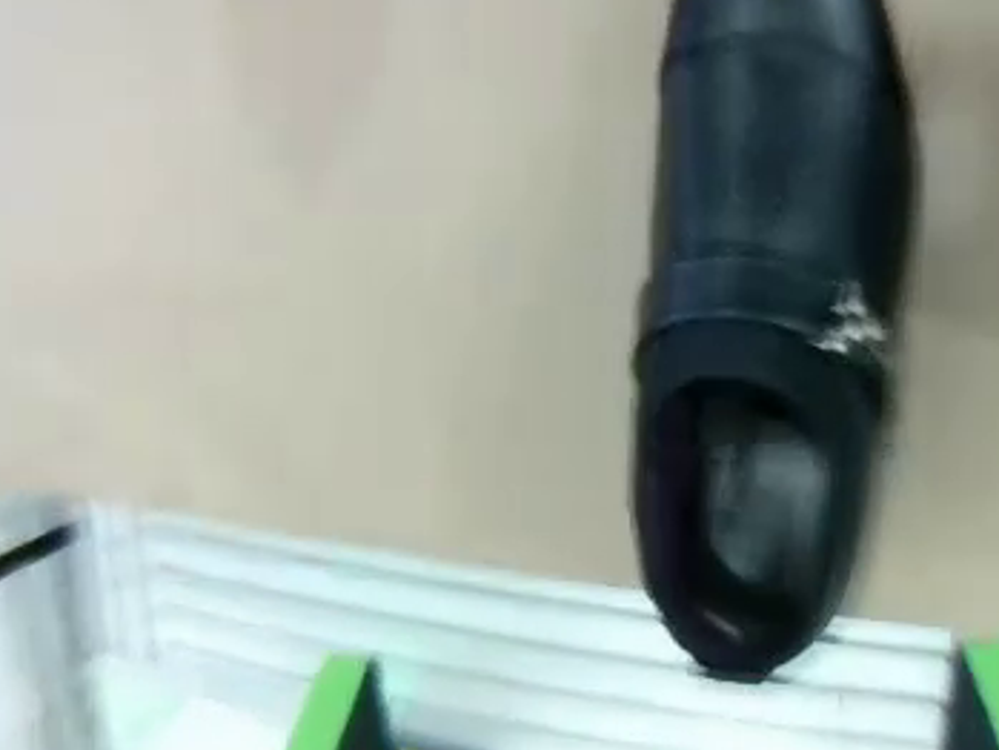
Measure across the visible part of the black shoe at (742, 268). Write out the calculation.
True size ~ 7.9 cm
Endpoints: (653, 260), (898, 283)
Size in the image = sqrt((898 - 653)**2 + (283 - 260)**2) = 246 px
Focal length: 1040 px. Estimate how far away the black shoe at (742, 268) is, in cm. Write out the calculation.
Distance = focal length * true size / size in the image = 1040 * 7.9 / 246 = 33.4 cm
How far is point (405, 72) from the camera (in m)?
0.392
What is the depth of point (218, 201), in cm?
42.4
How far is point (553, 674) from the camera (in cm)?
60.3
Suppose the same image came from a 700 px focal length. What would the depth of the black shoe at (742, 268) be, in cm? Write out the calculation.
Distance = focal length * true size / size in the image = 700 * 7.9 / 246 = 22.5 cm
